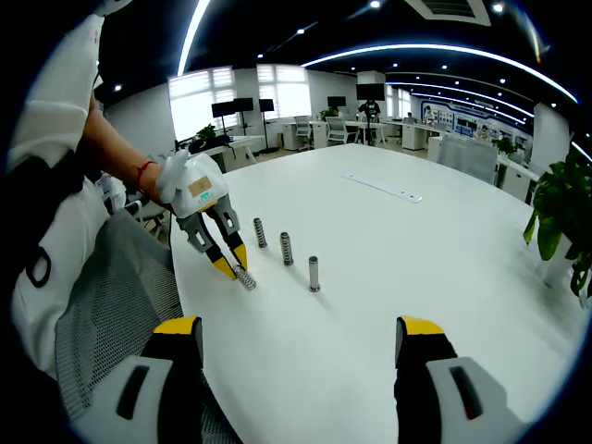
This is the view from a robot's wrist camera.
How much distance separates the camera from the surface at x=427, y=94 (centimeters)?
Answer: Around 494.6 centimeters.
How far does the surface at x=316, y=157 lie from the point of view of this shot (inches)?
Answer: Around 37.4 inches.
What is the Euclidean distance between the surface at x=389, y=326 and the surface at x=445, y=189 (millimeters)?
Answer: Estimated: 594 millimeters.
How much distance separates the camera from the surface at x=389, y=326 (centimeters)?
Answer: 20.8 centimeters, roughly.
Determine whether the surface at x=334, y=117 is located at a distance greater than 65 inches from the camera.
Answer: Yes
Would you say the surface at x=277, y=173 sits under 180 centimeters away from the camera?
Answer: Yes
